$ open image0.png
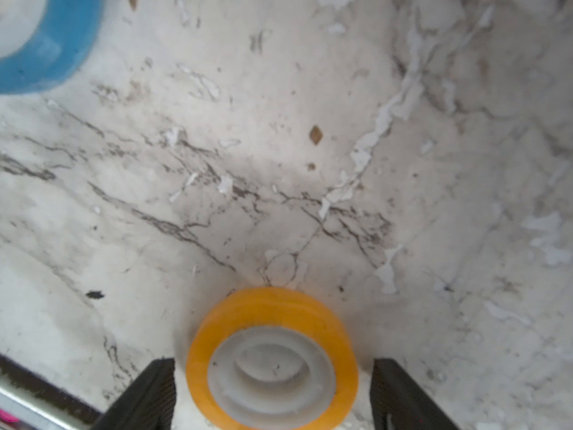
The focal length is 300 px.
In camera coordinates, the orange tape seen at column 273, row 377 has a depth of 10.4 cm.
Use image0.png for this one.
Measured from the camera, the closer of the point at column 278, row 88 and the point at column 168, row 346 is the point at column 278, row 88.
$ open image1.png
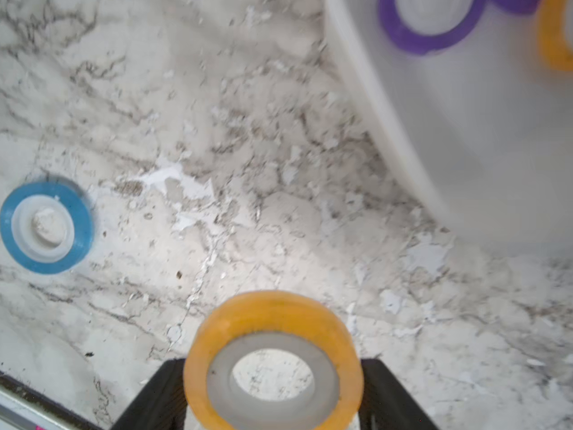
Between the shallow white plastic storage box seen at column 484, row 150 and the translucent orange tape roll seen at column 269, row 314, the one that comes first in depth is the translucent orange tape roll.
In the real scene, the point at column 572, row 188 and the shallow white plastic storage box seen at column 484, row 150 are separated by 4.2 cm, point to point.
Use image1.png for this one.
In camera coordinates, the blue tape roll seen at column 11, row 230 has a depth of 17.3 cm.
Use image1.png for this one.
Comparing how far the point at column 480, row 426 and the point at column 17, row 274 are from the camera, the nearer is the point at column 17, row 274.
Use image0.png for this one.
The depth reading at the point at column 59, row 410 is 11.0 cm.
